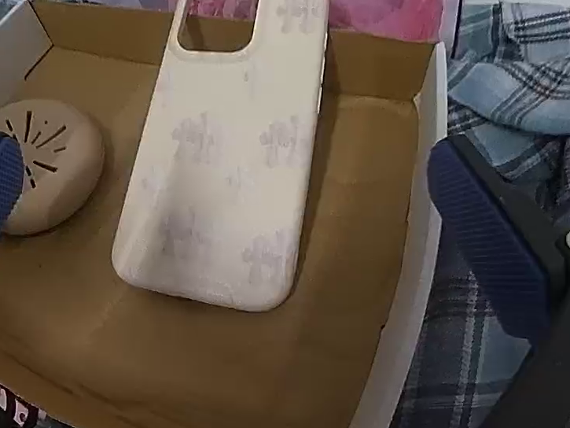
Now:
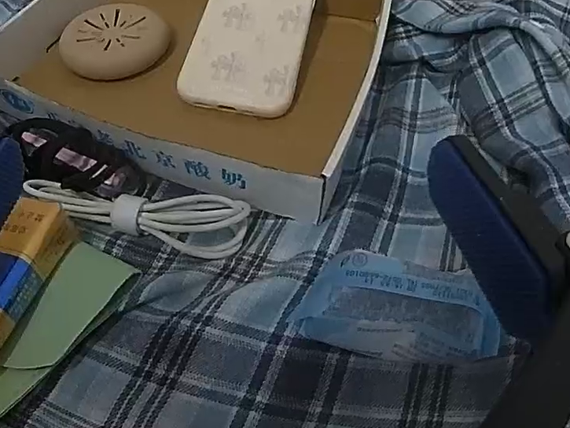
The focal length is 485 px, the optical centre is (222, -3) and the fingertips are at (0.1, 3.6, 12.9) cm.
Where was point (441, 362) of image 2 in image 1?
out of view
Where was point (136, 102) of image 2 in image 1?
[63, 276]
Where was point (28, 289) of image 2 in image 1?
out of view
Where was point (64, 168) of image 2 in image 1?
out of view
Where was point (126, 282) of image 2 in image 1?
out of view
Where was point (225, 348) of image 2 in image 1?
out of view
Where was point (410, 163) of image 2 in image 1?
[476, 375]
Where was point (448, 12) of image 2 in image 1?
[526, 87]
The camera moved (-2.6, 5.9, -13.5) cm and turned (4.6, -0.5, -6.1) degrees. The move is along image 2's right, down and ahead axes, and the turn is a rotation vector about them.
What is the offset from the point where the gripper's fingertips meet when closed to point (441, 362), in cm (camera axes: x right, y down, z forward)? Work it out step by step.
Same point in image 1: out of view, so can't triangulate
Depth by eye ≈ 13.5 cm
Right of the camera ≈ 8.6 cm
Down from the camera ≈ 14.3 cm
Offset = (right, down, depth) - fingertips = (8.6, 14.3, 13.5) - (0.1, 3.6, 12.9) = (8.5, 10.7, 0.6) cm
Between the fingers? no
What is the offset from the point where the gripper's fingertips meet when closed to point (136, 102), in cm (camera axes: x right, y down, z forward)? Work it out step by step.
Same point in image 1: (63, 276)
Lens distortion: too large to triangulate
Depth by eye ≈ 30.2 cm
Right of the camera ≈ -5.5 cm
Down from the camera ≈ 6.7 cm
Offset = (right, down, depth) - fingertips = (-5.5, 6.7, 30.2) - (0.1, 3.6, 12.9) = (-5.6, 3.1, 17.3) cm
Between the fingers? no
